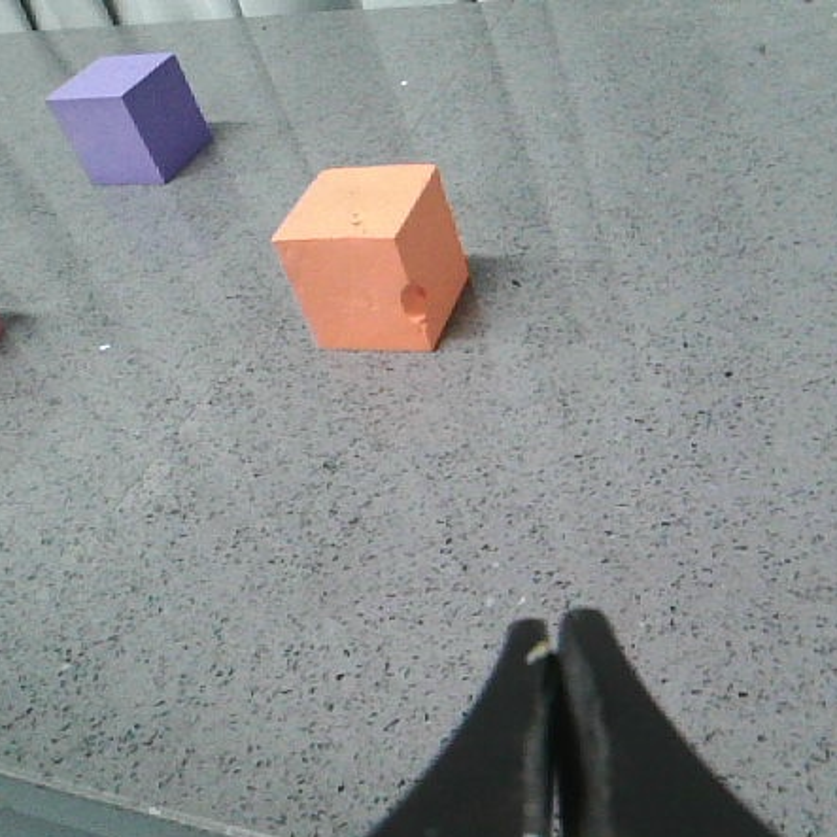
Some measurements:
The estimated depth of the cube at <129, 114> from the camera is 0.571 meters.
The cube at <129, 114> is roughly 0.082 meters across.
